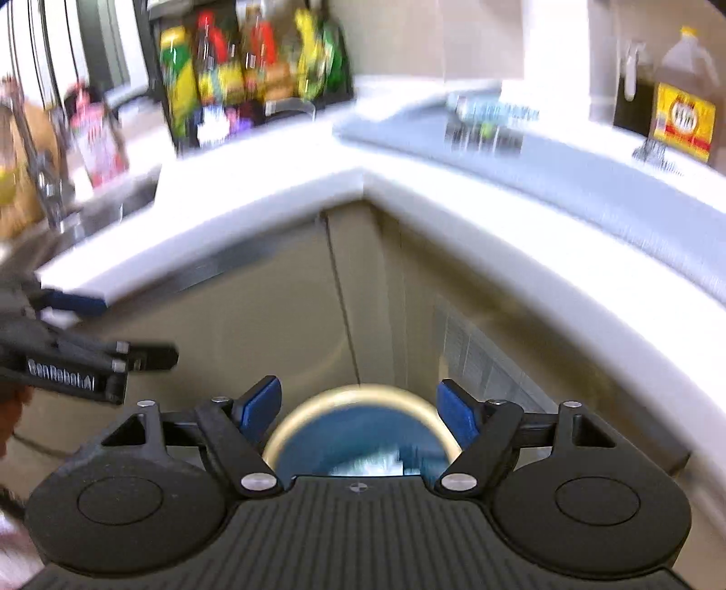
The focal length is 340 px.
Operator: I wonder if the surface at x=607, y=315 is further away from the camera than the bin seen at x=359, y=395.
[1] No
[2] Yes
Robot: 1
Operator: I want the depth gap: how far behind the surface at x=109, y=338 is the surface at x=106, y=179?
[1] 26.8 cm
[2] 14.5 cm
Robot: 1
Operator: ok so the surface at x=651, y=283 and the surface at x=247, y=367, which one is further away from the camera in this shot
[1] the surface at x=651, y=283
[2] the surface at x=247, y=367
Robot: 2
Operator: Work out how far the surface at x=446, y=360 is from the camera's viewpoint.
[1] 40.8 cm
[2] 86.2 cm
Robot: 1
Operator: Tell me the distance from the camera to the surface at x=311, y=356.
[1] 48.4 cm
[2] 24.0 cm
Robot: 1
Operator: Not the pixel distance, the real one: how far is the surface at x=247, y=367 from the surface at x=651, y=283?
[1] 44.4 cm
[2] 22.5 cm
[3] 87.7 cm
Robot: 1
